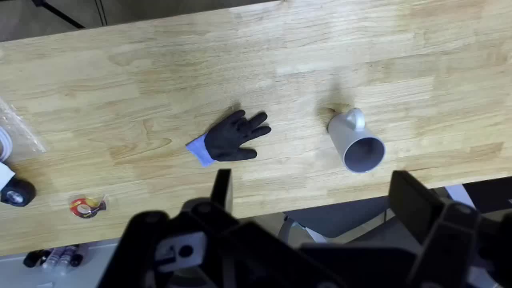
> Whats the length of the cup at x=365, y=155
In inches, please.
Around 5.0in long.
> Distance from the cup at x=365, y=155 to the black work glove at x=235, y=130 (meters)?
Around 0.281m.
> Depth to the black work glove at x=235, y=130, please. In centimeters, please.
The depth is 63.8cm.
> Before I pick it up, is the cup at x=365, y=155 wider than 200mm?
No.
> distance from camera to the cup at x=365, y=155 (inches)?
The camera is 24.3in from the cup at x=365, y=155.
